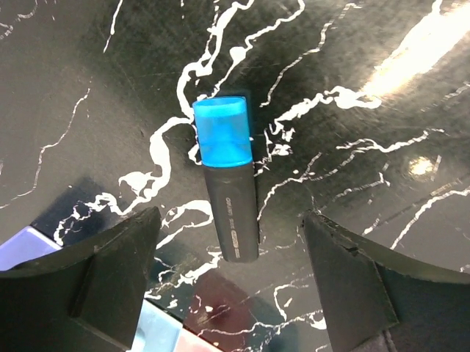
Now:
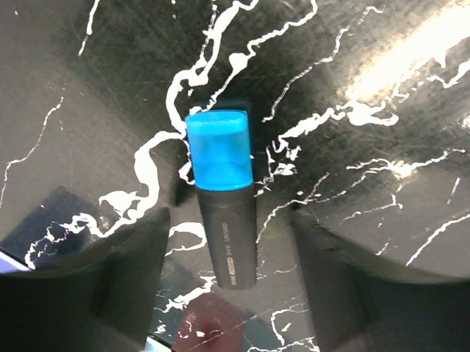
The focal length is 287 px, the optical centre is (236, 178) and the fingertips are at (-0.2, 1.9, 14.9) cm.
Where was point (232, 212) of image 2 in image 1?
[234, 187]
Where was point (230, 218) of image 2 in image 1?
[232, 192]
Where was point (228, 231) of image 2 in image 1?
[231, 205]
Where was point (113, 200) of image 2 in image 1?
[131, 180]
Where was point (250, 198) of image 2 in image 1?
[250, 175]
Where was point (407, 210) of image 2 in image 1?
[394, 187]
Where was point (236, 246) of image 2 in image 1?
[239, 220]
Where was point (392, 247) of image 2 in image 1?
[383, 223]
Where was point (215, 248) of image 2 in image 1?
[220, 222]
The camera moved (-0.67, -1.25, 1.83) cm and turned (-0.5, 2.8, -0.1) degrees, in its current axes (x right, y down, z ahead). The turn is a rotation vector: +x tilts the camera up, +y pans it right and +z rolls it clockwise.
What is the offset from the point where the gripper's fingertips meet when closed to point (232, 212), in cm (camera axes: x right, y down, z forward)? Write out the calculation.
In image 1: (234, 187)
Lens distortion: small
Corrected for the turn = (234, 187) rotated by (0.5, -2.8, 0.1) degrees = (220, 184)
Disparity in y = 184 - 212 = -28 px
Pixels from centre = 184 - 178 = 6 px
Depth = (focal length × move down - pixels from centre × move ahead) / disparity = (287 × (-1.25) - 6 × 1.83) / (-28) = (-358.75 - 10.98) / (-28) = -369.73 / (-28) = 13.2 cm
Right of the camera = (x - centre x) × depth / focal length = (232 - 236) × 13.2 / 287 = -0.2 cm
Down from the camera = (y - centre y) × depth / focal length = (212 - 178) × 13.2 / 287 = 1.6 cm
From the fingertips = (right, down, depth) - fingertips = (-0.2, 1.6, 13.2) - (-0.2, 1.9, 14.9) = (0.0, -0.3, -1.7) cm
Between the fingers? maybe
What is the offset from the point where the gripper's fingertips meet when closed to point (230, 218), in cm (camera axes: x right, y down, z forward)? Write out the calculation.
In image 1: (232, 192)
Lens distortion: small
Corrected for the turn = (232, 192) rotated by (0.5, -2.8, 0.1) degrees = (218, 189)
Disparity in y = 189 - 218 = -29 px
Pixels from centre = 189 - 178 = 11 px
Depth = (focal length × move down - pixels from centre × move ahead) / disparity = (287 × (-1.25) - 11 × 1.83) / (-29) = (-358.75 - 20.13) / (-29) = -378.88 / (-29) = 13.1 cm
Right of the camera = (x - centre x) × depth / focal length = (230 - 236) × 13.1 / 287 = -0.3 cm
Down from the camera = (y - centre y) × depth / focal length = (218 - 178) × 13.1 / 287 = 1.8 cm
From the fingertips = (right, down, depth) - fingertips = (-0.3, 1.8, 13.1) - (-0.2, 1.9, 14.9) = (-0.1, -0.1, -1.8) cm
Between the fingers? maybe
